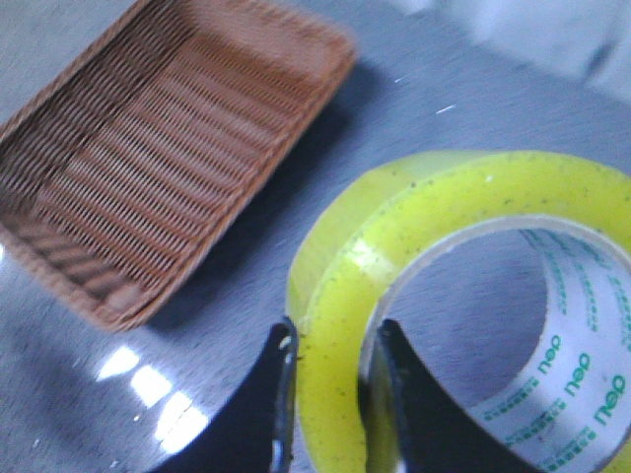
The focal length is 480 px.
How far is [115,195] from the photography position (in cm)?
47.0

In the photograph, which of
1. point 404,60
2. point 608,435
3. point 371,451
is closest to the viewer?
point 371,451

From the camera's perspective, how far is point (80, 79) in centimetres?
48.0

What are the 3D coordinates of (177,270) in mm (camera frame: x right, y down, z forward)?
(-109, 34, 372)

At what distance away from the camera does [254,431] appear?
0.073 metres

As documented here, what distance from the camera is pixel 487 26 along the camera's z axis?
0.475 metres

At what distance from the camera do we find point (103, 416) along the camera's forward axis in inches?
15.70

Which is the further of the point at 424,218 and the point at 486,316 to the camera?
the point at 486,316

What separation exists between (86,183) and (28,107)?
84 millimetres

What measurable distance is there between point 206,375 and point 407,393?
35.8 cm

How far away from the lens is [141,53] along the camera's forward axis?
0.515 m

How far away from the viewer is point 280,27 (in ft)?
1.525

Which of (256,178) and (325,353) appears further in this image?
(256,178)

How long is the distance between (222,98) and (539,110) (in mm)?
318

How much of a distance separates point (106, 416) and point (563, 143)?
468mm

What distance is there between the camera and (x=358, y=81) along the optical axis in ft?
1.683

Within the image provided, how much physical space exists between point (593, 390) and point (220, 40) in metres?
0.500

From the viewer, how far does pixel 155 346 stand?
418mm

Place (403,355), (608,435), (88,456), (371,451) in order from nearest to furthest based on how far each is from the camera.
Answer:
(371,451), (403,355), (608,435), (88,456)

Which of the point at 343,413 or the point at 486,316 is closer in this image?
the point at 343,413

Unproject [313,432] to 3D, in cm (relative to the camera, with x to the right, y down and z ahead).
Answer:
(-0.1, 4.2, 9.8)

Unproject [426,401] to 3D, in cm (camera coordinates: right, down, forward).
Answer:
(1.7, 2.8, 7.7)

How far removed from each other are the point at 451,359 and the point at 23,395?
1.179 feet
